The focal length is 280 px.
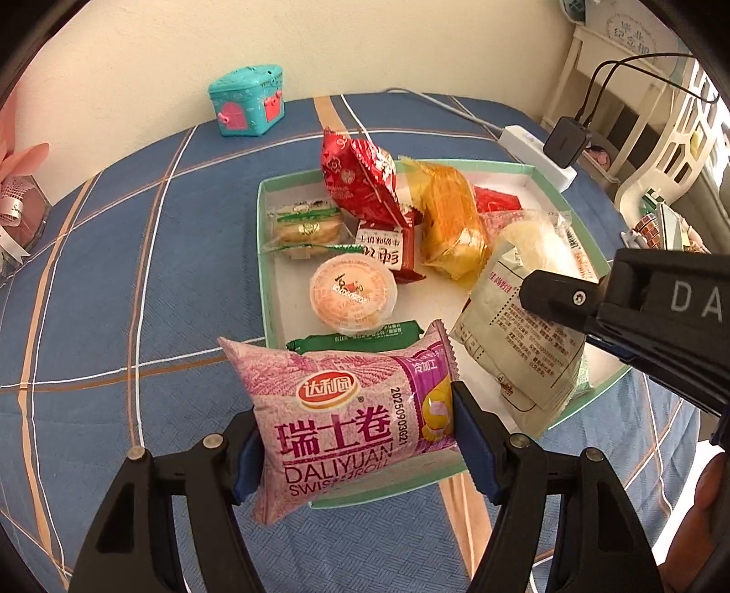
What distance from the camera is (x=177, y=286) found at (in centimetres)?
19.1

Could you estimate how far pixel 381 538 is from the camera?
127 millimetres

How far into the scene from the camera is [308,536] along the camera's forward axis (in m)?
0.125

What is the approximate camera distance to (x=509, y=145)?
0.992 feet

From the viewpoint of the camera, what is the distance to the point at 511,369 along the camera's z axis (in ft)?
0.374

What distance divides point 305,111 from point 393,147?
162 mm

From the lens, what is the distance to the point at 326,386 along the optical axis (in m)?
0.085

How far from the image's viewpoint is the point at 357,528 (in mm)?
130

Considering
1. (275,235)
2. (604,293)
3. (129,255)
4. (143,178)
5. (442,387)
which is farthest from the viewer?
(143,178)

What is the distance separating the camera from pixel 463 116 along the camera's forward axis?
0.337 meters

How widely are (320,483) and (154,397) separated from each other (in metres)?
0.156

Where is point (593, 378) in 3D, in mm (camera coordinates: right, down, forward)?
(195, 55, 173)

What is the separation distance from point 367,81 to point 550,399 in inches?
19.24

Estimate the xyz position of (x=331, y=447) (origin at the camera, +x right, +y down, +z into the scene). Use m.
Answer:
(-0.010, 0.041, 0.078)

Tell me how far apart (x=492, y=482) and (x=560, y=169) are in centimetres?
37.7

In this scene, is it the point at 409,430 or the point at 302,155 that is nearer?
the point at 409,430

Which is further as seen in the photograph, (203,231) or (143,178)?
(143,178)

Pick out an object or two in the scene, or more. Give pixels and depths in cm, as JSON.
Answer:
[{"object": "pink Swiss roll pack", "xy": [347, 411], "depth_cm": 8.3}, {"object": "teal toy box", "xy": [249, 107], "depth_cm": 24.6}, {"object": "red bag", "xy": [361, 183], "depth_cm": 16.1}, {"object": "orange cake", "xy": [450, 219], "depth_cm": 17.2}, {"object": "green-rimmed tray", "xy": [263, 256], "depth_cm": 17.4}, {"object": "jelly cup", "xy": [351, 292], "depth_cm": 15.1}]
